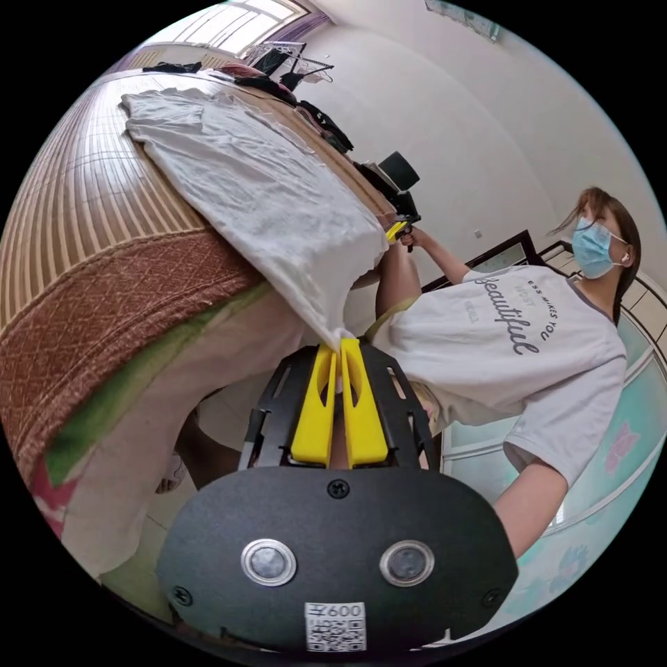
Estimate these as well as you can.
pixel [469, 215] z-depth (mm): 1880
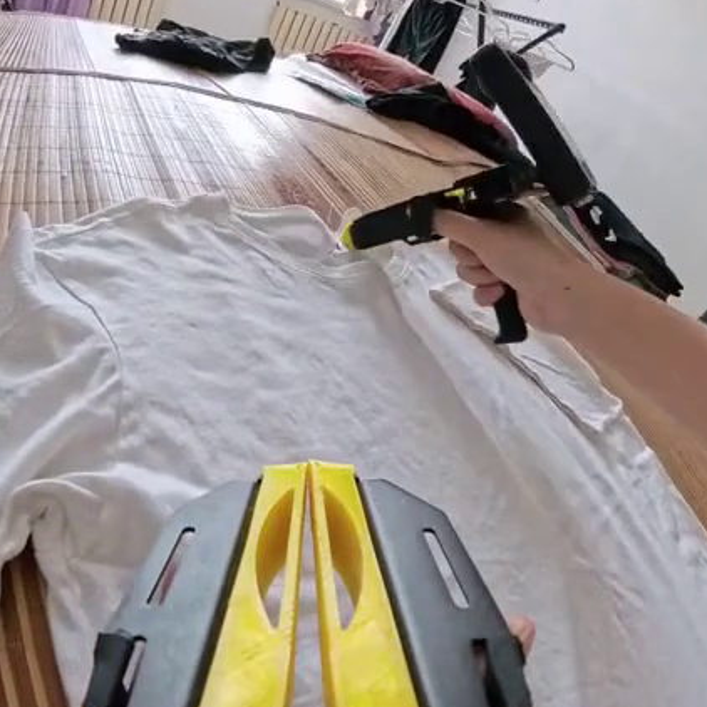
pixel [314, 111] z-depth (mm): 1060
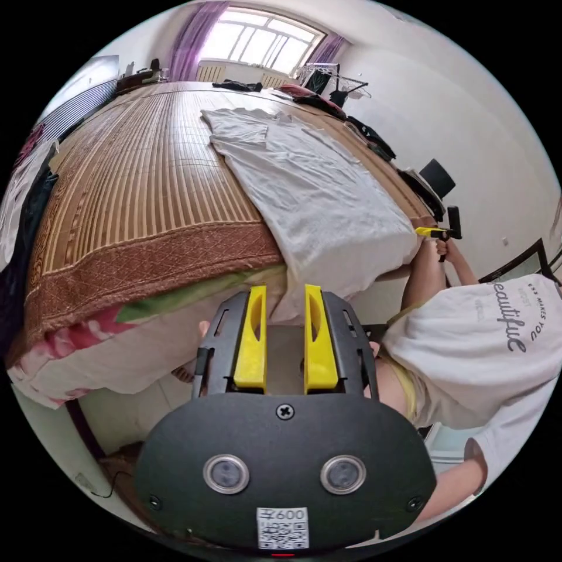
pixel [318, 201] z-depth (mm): 334
